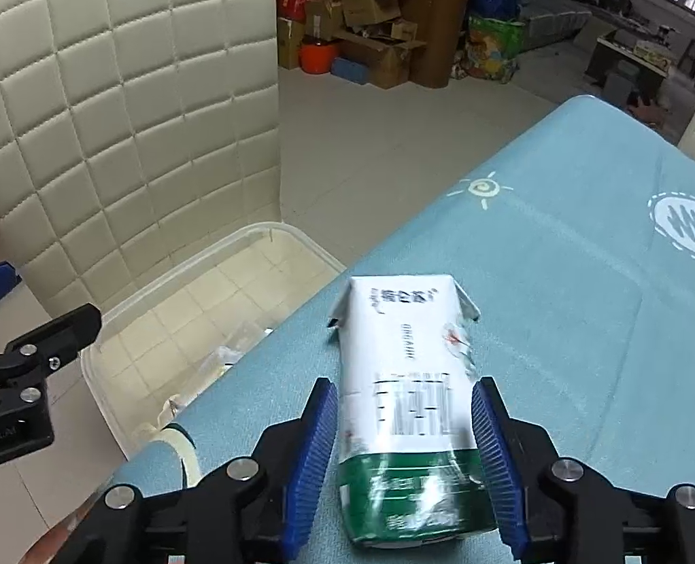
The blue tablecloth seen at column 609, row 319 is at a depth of 21cm.
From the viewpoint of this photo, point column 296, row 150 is 161cm away.
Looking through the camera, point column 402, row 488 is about 11cm away.
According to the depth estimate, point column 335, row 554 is 13cm from the camera.
